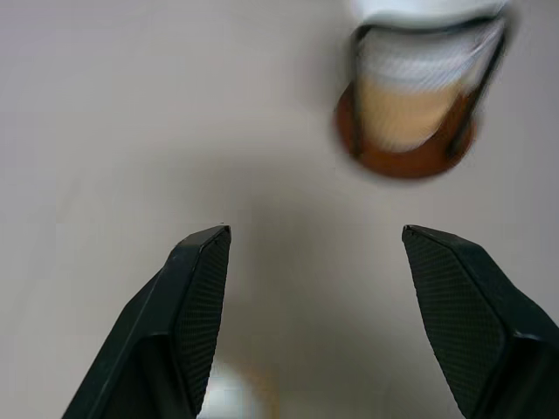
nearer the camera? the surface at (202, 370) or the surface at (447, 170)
The surface at (202, 370)
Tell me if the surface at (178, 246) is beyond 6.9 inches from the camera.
No
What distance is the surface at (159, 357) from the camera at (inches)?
2.4 inches
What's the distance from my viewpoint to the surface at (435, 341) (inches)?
3.3 inches
